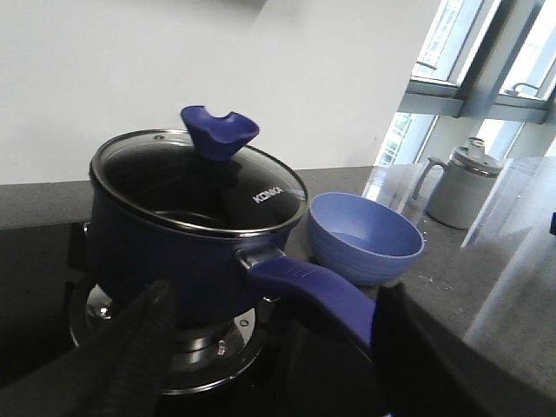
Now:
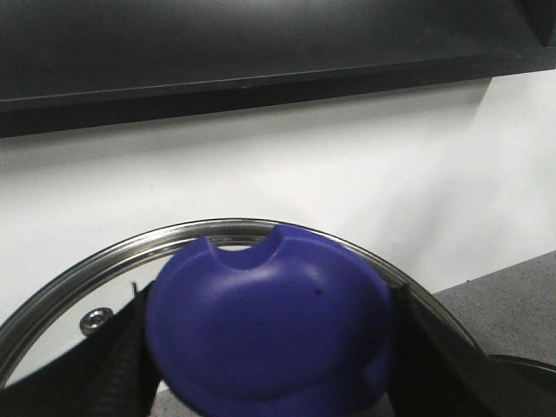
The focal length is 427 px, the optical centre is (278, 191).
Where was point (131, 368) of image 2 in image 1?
on the gripper
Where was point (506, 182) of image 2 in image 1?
[275, 89]
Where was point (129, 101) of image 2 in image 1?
out of view
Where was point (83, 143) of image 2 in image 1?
out of view
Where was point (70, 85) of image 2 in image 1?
out of view
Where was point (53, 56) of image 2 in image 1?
out of view
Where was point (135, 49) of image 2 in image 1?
out of view
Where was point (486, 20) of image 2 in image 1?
out of view
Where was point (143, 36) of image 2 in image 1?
out of view
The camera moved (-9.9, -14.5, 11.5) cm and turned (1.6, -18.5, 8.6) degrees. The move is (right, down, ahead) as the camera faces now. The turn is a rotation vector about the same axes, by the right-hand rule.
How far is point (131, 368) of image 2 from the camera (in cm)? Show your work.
Match in image 1: it moves with the camera, so can't triangulate
Depth by eye: about 8.3 cm
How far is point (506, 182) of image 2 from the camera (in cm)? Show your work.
Match in image 1: (275, 89)
Lens distortion: small
With the camera's turn undone = (275, 89) rotated by (-1.6, 18.5, -8.6) degrees = (401, 88)
Disparity in x = 401 - 506 = -105 px
Pixels from centre = 401 - 278 = 123 px
Depth = (focal length * move right - pixels from centre * move ahead) / disparity = (427 * (-9.9) - 123 * 11.5) / (-105) = (-4227.3 - 1414.5) / (-105) = -5641.8 / (-105) = 53.7 cm
